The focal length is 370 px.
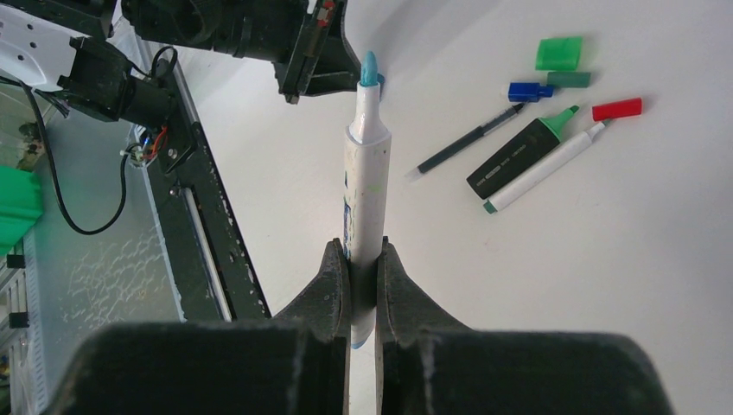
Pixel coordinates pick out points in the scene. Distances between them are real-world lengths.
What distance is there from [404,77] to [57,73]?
0.382m

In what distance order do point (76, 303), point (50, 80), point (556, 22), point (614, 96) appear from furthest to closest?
point (76, 303), point (50, 80), point (556, 22), point (614, 96)

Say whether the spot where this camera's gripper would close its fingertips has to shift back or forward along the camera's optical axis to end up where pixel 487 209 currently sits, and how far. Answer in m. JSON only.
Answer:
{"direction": "forward", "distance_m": 0.155}

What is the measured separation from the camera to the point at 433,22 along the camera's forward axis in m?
0.369

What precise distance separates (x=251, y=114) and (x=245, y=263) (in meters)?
0.188

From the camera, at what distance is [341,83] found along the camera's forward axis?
1.187 feet

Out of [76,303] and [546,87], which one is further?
[76,303]

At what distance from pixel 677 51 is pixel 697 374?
220 millimetres

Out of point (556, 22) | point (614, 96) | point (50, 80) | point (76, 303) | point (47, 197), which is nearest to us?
point (614, 96)

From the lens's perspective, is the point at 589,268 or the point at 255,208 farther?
the point at 255,208

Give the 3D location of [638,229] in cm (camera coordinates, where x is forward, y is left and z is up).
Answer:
(25.7, -18.7, -1.5)

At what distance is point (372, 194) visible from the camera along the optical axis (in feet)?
0.342

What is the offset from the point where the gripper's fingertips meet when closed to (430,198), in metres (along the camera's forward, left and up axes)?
(0.187, -0.056, 0.025)

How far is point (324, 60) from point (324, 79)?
0.023 meters

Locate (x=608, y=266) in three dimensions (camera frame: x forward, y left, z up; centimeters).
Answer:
(26.2, -16.9, -4.2)

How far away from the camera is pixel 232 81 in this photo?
1.662 ft

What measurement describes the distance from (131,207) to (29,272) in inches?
12.97

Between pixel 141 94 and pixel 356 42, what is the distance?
12.34 inches

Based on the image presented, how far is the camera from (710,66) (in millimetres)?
255

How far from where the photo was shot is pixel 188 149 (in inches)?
20.26

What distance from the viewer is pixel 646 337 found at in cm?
24.4

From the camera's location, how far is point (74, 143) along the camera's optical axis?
0.703 meters

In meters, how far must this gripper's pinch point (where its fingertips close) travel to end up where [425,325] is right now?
0.076

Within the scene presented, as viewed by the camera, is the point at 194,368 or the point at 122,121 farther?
the point at 122,121

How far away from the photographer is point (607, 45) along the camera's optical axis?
28.8cm

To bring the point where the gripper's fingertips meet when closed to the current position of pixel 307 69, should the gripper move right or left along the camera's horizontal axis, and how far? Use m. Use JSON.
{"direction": "left", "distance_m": 0.051}

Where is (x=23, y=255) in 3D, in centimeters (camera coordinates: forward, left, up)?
(71.9, 67.5, -9.3)
